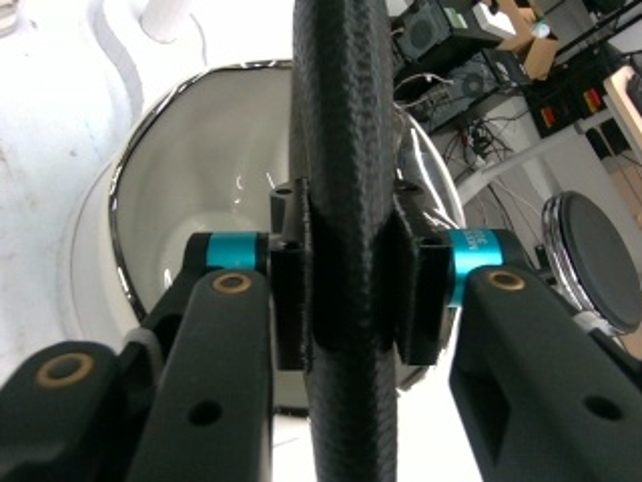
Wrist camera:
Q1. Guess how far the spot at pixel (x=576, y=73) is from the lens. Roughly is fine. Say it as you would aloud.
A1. two thousand two hundred fifty millimetres

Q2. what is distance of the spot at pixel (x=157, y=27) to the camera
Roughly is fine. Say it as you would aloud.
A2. two hundred twenty-five millimetres

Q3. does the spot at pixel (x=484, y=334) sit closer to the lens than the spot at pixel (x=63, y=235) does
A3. yes

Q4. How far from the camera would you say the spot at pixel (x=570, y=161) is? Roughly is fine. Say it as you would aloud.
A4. one thousand five hundred fifty-four millimetres

